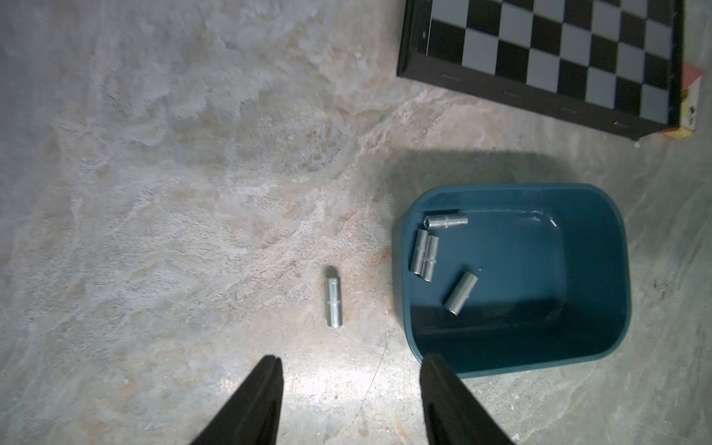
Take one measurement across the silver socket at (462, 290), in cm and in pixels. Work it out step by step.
True size ≈ 4.8 cm
Endpoints: (449, 311), (473, 274)
Size in the image = √((473 − 449)² + (311 − 274)²) = 44 px
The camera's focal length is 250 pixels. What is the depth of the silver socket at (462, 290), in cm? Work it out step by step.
Depth = focal length × true size / size in the image = 250 × 4.8 / 44 = 27.3 cm
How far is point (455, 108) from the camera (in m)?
0.308
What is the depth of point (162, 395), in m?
0.242
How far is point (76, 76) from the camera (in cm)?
24.4
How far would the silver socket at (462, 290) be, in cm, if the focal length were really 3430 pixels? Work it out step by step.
Depth = focal length × true size / size in the image = 3430 × 4.8 / 44 = 374.2 cm
